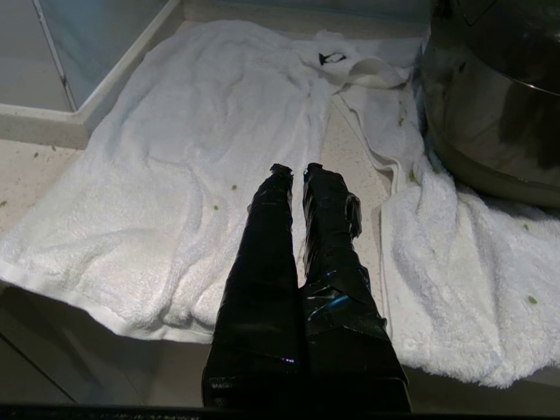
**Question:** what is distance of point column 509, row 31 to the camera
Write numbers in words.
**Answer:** Thirty-three centimetres.

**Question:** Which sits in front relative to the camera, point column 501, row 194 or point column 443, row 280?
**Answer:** Point column 443, row 280.

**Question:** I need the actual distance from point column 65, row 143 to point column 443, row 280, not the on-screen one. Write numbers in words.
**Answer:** Forty-four centimetres.

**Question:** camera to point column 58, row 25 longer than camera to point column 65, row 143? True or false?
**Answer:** False.

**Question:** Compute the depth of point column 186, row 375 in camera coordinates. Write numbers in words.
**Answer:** Fifty-five centimetres.

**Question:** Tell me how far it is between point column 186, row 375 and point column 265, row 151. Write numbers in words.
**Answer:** Thirty-five centimetres.

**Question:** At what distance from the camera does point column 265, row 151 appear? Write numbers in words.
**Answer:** Forty-seven centimetres.

